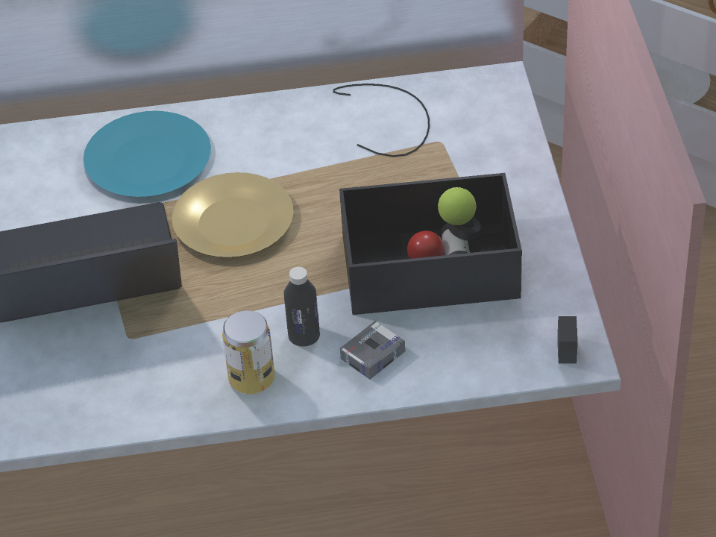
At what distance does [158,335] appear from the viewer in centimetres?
340.5

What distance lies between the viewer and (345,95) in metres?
3.836

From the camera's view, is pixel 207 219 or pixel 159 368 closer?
pixel 159 368

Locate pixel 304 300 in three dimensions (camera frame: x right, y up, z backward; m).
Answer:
(-0.091, -0.054, -3.293)

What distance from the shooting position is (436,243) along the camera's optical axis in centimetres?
344.7

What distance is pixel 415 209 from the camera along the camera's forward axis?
11.543 feet

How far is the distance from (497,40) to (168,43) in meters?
0.662

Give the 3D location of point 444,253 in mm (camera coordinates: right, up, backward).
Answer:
(156, 27, -3477)

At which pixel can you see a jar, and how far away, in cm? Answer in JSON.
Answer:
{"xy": [248, 352], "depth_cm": 321.7}

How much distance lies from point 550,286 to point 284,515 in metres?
1.024

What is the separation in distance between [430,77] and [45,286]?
0.956 m

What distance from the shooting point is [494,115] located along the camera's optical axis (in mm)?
3776

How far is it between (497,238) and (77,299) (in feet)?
2.513

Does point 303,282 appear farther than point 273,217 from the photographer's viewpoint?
No

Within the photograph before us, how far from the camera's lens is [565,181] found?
4.102 m

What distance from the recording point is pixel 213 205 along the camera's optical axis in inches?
142.75

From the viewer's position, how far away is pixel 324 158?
3.710m

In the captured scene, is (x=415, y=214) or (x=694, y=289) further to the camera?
(x=415, y=214)
